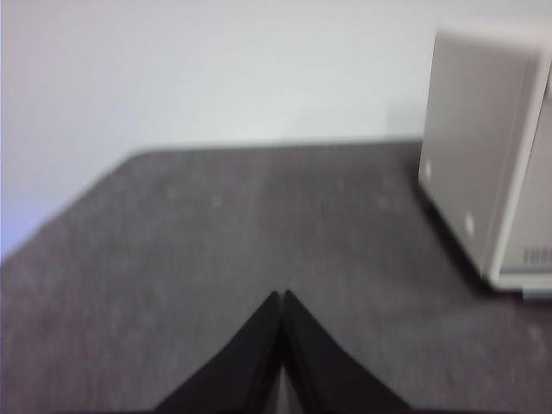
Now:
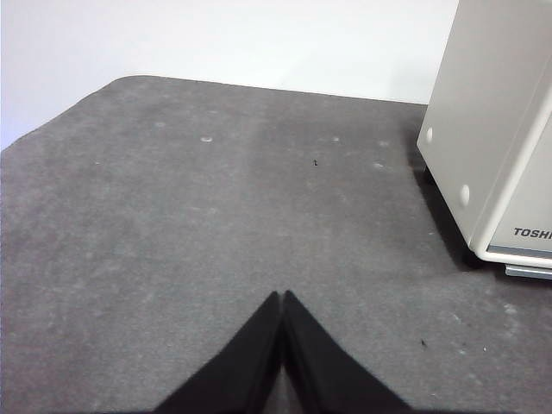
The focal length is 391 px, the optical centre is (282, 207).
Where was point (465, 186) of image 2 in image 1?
[469, 215]
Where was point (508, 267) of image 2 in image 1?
[525, 290]
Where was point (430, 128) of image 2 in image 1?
[428, 162]
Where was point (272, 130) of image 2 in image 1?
[278, 184]
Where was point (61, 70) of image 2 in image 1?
[78, 154]
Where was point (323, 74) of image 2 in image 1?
[321, 126]
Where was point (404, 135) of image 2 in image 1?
[406, 174]
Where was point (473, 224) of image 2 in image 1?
[482, 250]
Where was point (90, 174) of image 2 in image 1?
[110, 247]
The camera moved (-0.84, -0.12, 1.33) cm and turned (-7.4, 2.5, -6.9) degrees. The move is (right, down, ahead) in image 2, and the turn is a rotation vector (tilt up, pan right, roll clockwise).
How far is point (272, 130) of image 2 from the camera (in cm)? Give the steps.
Match in image 1: (278, 184)
Lens distortion: small
With the camera's turn undone = (278, 184) rotated by (7.4, -2.5, 6.9) degrees = (267, 131)
Shift in x = 267 - 272 = -5 px, too small to triangulate
Estimated depth ≈ 54.5 cm
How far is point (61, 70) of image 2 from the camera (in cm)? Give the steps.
Match in image 1: (78, 154)
Lens distortion: small
With the camera's turn undone = (78, 154) rotated by (7.4, -2.5, 6.9) degrees = (60, 73)
Shift in y = 73 - 70 = 3 px, too small to triangulate
Estimated depth ≈ 69.2 cm
